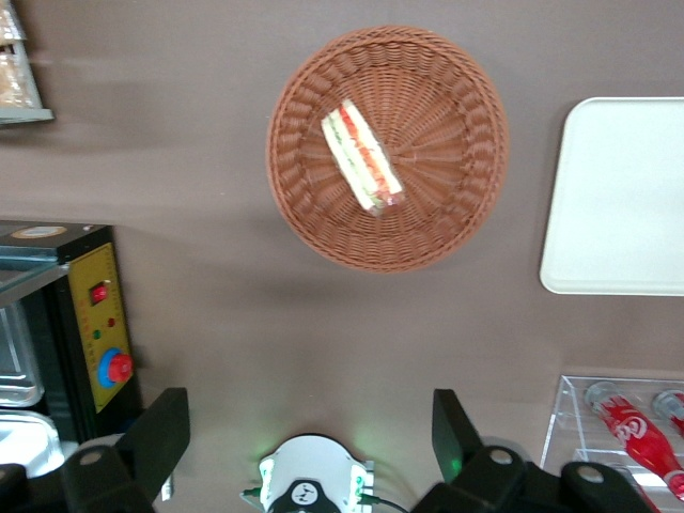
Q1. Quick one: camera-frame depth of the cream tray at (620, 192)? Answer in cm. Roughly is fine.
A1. 55 cm

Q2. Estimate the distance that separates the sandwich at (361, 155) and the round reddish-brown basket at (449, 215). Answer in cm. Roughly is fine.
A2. 16 cm

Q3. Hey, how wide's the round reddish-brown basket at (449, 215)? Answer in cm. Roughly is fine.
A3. 29 cm

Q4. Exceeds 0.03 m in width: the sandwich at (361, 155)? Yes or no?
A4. yes

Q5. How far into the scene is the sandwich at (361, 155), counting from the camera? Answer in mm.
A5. 466 mm

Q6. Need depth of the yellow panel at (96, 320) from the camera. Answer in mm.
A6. 569 mm

